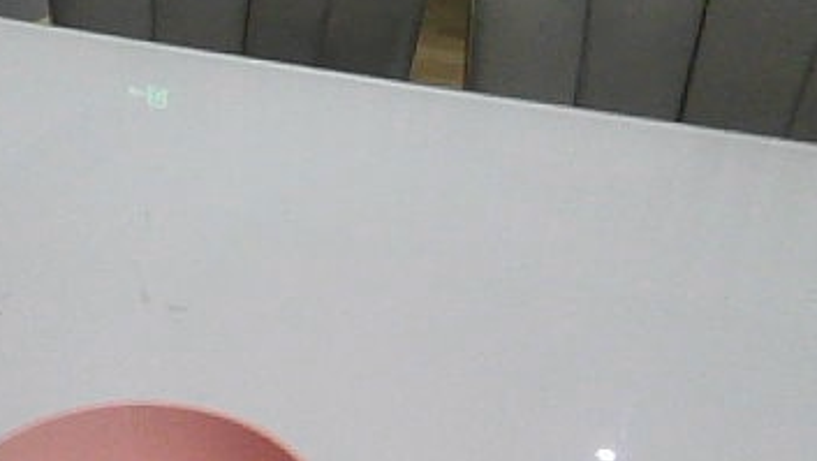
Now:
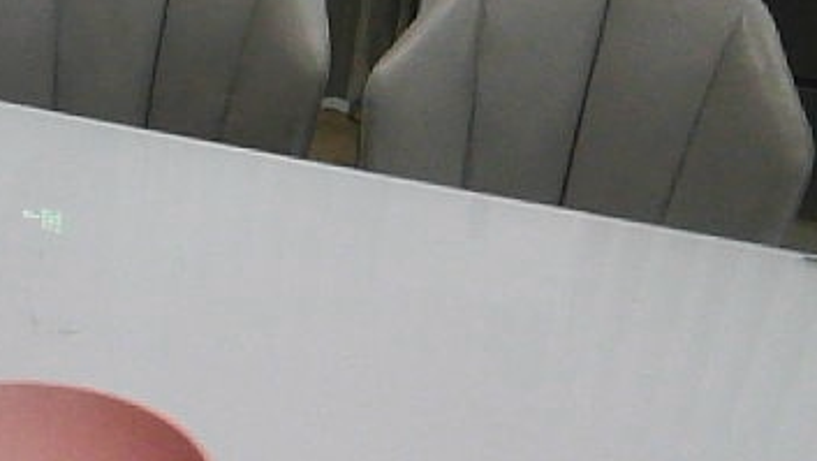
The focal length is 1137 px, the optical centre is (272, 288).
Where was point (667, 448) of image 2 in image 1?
[797, 418]
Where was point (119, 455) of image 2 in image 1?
out of view
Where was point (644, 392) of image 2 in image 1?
[773, 350]
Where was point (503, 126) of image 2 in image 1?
[621, 14]
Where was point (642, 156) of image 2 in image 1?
[774, 41]
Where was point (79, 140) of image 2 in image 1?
[180, 76]
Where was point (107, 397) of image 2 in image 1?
[217, 417]
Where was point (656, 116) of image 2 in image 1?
out of view
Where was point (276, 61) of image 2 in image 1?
out of view
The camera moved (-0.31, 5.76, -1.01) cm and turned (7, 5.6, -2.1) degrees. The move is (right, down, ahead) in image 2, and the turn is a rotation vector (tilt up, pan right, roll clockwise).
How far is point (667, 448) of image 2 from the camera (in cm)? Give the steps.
Same point in image 1: (797, 418)
Lens distortion: small
With the camera's turn undone = (797, 418) rotated by (-7, -5.6, 2.1) degrees = (670, 571)
Disparity in y = 571 - 448 = 123 px
Pixels from centre = 571 - 288 = 283 px
Depth = (focal length · move down - pixels from centre · move ahead) / disparity = (1137 · 5.76 - 283 · (-1.01)) / 123 = (6549.12 - (-285.83)) / 123 = 6834.95 / 123 = 55.6 cm
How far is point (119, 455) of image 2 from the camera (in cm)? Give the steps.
Same point in image 1: out of view, so can't triangulate
Estimated depth ≈ 42.5 cm
